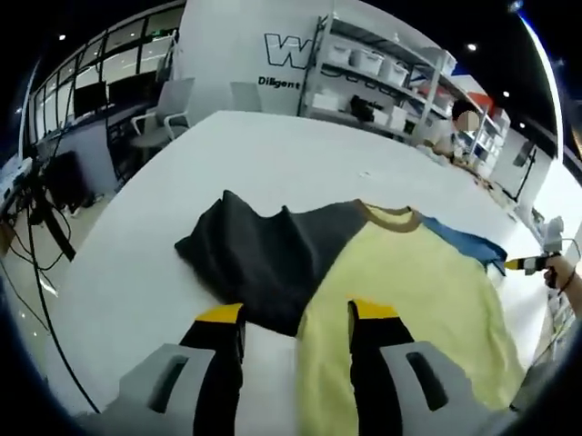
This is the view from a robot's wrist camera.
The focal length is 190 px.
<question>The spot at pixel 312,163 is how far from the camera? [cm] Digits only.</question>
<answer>39.9</answer>
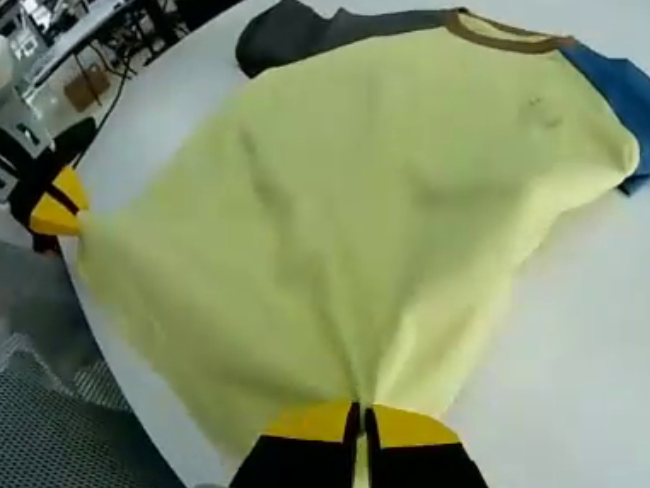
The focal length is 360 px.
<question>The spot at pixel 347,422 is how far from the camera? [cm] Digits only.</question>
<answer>9.3</answer>
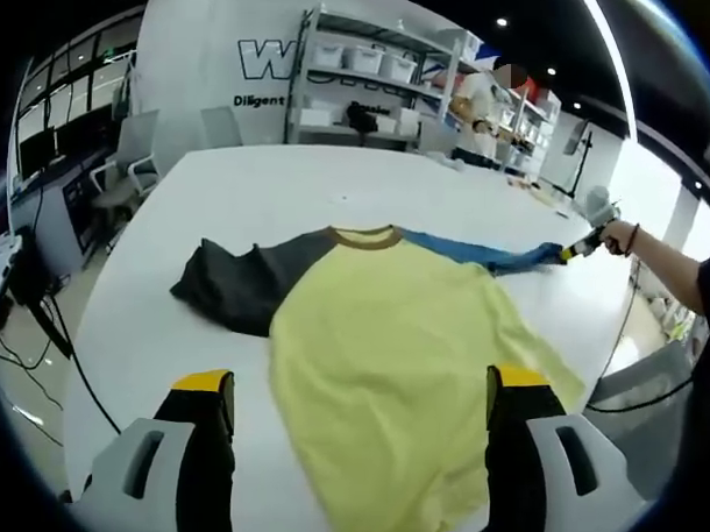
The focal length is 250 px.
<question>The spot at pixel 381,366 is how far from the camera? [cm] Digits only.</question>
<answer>22.7</answer>
